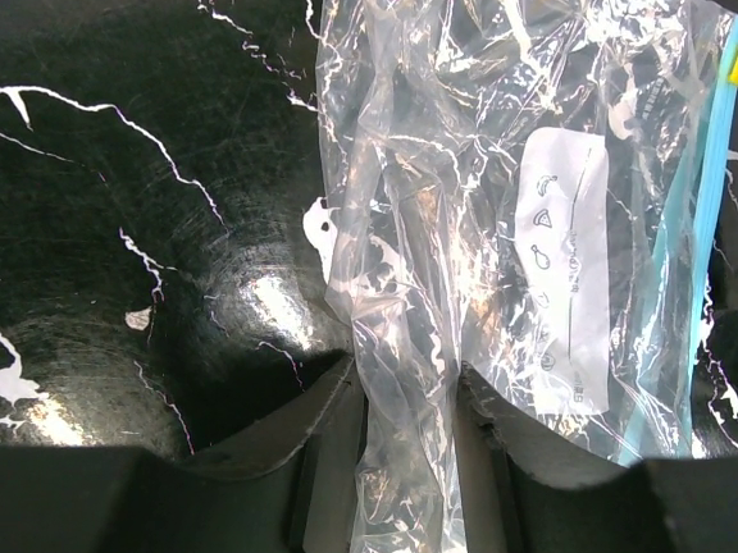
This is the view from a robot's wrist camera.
- tcp to the pale blue zipper at (715, 151) along the approach axis, how far
No need to be exact. Write numbers in words.
- Eleven centimetres
- lateral delta fingertips to the pale blue zipper at (715, 151)
No need to be exact. Write numbers in words.
- Fourteen centimetres right
